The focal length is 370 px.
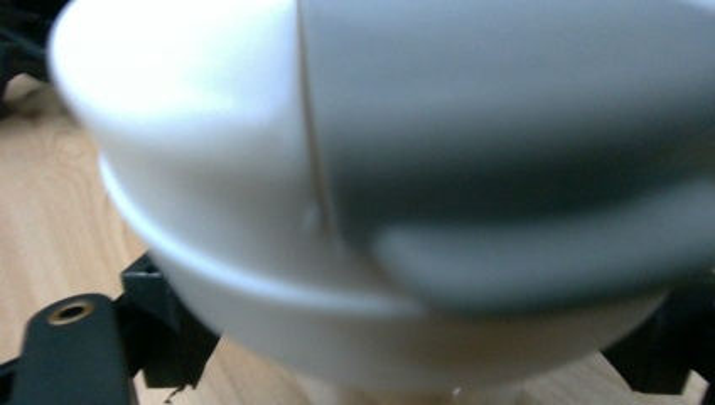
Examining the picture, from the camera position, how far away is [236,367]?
0.443 feet

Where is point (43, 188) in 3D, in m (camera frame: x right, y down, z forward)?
(-0.196, -0.009, 0.227)

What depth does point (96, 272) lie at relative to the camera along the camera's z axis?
6.89 inches

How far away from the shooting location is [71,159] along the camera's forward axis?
246 millimetres

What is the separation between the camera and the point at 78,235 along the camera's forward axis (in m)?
0.194

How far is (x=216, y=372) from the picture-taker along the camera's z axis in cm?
13.5

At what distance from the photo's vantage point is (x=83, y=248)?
0.187 m

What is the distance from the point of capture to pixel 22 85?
321 mm

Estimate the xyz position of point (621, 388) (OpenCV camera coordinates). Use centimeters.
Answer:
(8.5, 6.0, 11.7)

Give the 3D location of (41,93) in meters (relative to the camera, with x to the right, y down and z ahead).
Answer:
(-0.275, -0.095, 0.317)

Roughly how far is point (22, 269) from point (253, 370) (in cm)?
14.0

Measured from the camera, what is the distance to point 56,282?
17.3 cm

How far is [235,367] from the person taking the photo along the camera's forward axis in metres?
0.135
